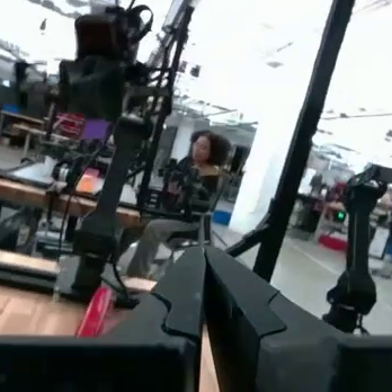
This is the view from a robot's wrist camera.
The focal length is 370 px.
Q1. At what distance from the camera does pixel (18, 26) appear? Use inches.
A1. approx. 197.4 inches

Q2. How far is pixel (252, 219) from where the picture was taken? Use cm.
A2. approx. 553.7 centimeters

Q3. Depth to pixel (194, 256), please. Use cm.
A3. approx. 9.7 centimeters

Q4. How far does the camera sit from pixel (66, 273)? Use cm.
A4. approx. 76.6 centimeters

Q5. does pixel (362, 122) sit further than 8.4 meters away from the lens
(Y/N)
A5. N

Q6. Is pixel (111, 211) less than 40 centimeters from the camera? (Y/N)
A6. N

